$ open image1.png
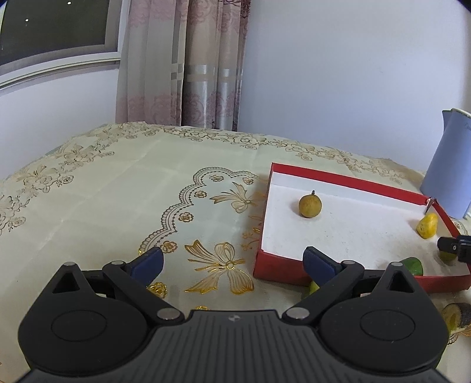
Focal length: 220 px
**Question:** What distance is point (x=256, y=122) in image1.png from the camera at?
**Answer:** 1243 mm

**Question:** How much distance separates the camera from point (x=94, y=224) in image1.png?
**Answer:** 224 mm

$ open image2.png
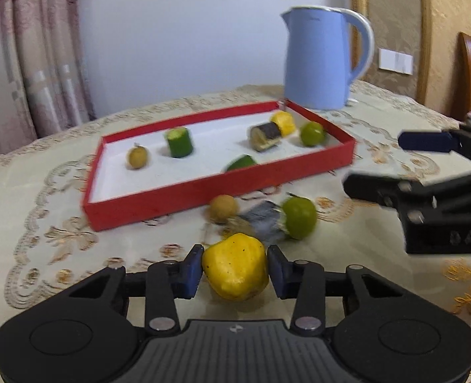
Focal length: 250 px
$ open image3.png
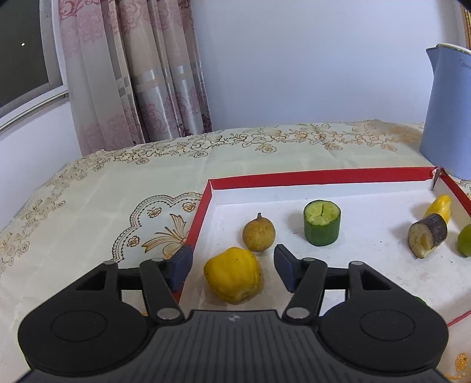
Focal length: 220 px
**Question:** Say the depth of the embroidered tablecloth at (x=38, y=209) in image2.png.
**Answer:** 259 mm

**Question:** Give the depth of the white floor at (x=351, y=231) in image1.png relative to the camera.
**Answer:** 253 mm

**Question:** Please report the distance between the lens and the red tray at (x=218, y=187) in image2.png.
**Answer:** 241 mm

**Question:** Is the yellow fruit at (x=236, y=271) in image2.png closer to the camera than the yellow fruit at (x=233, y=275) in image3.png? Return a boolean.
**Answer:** true

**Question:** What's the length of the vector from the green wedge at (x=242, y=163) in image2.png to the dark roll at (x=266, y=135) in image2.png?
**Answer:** 85 mm

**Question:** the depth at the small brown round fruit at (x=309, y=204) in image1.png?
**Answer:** 257 mm

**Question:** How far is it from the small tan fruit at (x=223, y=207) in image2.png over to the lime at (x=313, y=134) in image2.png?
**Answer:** 182 mm

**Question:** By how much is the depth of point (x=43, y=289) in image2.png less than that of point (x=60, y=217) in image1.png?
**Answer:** 58 mm

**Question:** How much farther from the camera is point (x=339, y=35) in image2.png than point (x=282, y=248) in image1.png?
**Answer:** 197 mm

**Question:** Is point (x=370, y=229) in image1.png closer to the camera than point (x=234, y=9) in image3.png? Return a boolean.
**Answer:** true

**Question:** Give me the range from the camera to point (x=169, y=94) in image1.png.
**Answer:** 741 mm

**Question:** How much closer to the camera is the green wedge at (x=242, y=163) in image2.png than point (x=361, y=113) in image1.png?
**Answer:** 665 mm

